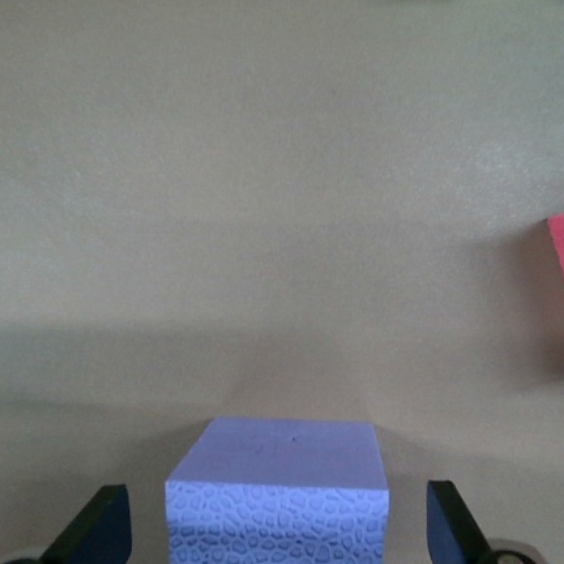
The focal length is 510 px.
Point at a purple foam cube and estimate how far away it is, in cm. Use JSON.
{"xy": [278, 501], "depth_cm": 13.0}
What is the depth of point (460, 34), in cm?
18.0
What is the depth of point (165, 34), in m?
0.183
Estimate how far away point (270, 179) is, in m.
0.186
